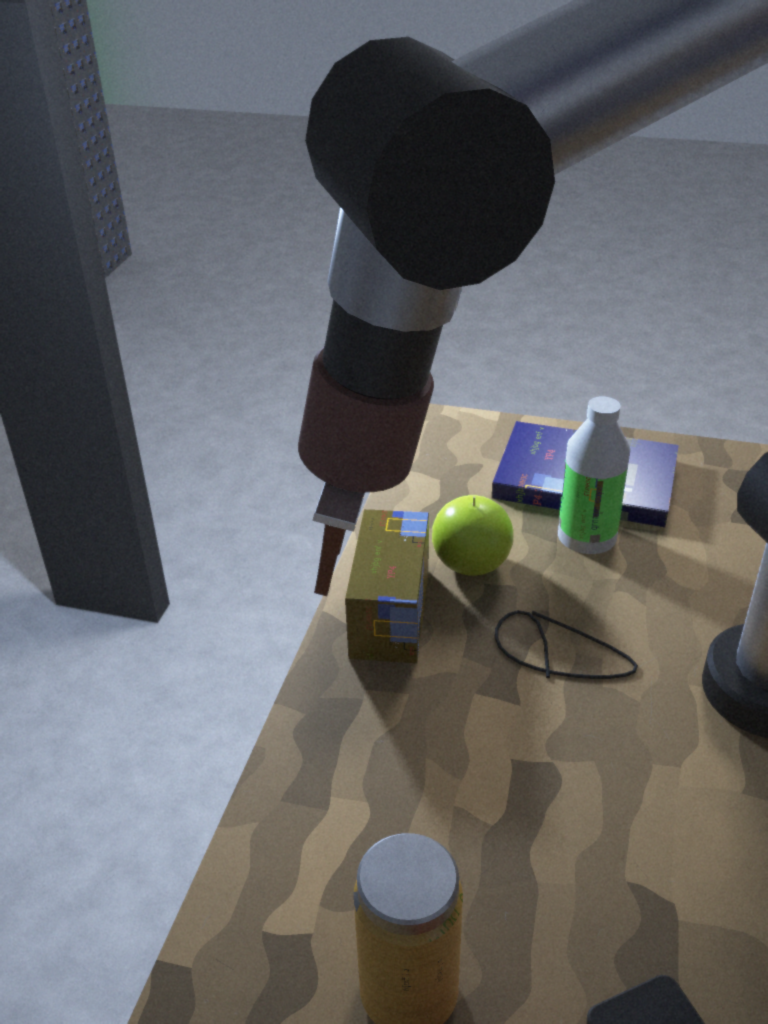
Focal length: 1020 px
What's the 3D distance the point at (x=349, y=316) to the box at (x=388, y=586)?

437 millimetres

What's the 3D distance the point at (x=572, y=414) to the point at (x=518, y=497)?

1953 millimetres

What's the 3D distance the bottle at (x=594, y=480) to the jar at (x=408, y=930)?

521 millimetres

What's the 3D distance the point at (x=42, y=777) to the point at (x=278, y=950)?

1432 millimetres

